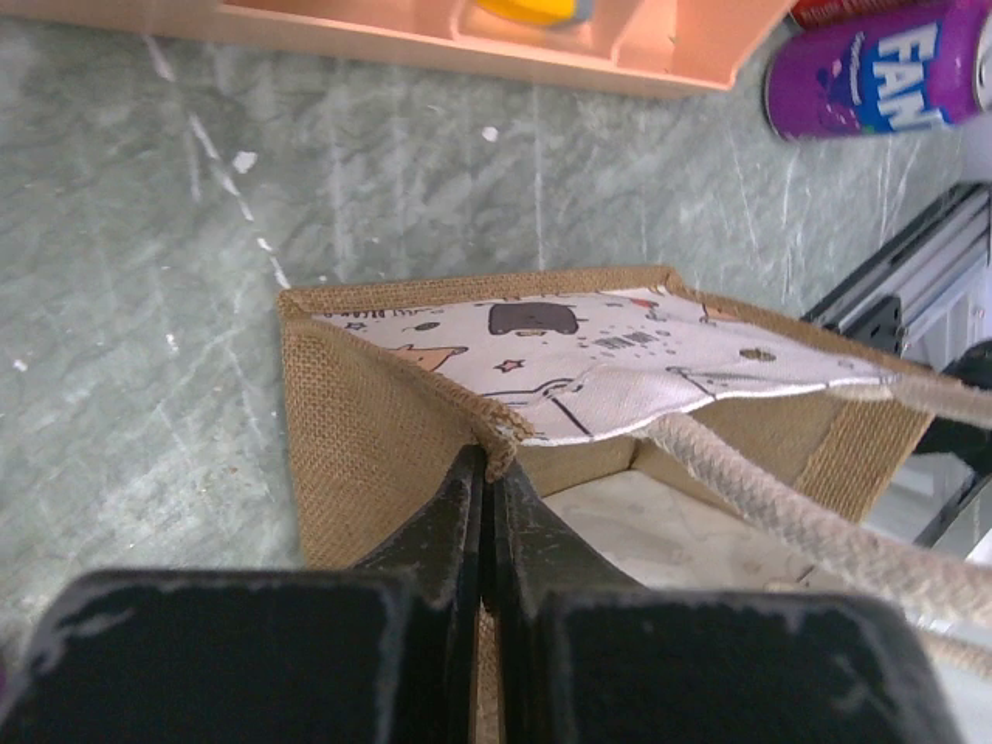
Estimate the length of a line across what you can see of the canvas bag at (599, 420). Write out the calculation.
Physical size ≈ 24.6 cm
Edge pixels: (287, 408), (921, 434)
Size in pixels = √((921 - 287)² + (434 - 408)²) = 635 px
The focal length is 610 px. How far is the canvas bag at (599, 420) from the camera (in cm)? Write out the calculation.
Distance = focal length · physical size / size in pixels = 610 · 24.6 / 635 = 23.6 cm
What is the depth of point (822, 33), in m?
0.354
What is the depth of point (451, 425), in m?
0.150
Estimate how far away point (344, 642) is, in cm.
3.6
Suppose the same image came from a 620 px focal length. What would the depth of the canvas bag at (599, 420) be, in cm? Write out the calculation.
Distance = focal length · physical size / size in pixels = 620 · 24.6 / 635 = 24.0 cm
